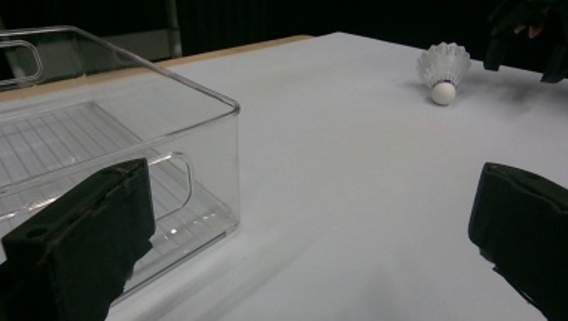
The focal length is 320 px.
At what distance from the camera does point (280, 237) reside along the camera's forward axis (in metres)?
0.196

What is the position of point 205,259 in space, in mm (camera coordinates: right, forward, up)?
(-43, 179, -55)

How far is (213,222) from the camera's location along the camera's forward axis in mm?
181

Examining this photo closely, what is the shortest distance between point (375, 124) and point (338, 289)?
0.210 metres

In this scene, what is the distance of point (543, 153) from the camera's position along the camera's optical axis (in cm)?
30.0

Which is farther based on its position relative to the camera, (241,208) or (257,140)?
(257,140)

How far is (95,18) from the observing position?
52.78 inches

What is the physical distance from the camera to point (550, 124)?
357mm

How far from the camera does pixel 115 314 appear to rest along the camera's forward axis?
0.149m

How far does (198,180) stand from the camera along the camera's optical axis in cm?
15.7

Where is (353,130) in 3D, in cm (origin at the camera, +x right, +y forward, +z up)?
(6.9, 32.3, 3.0)

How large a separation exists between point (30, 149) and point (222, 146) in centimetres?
20.5

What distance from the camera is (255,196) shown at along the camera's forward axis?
0.744 ft

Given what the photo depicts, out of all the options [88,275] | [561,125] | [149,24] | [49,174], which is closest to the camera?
[88,275]

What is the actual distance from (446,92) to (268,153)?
238 millimetres

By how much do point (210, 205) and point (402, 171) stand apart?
16.4 centimetres

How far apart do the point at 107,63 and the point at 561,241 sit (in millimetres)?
302

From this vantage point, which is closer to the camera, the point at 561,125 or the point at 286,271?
the point at 286,271

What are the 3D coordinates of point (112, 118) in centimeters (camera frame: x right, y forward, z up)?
(-16.7, 31.1, 4.1)

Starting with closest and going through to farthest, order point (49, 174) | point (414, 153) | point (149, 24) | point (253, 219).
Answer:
1. point (49, 174)
2. point (253, 219)
3. point (414, 153)
4. point (149, 24)

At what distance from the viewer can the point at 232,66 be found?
46.8 centimetres

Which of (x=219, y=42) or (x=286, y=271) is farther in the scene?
(x=219, y=42)

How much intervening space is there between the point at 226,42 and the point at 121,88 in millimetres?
1325
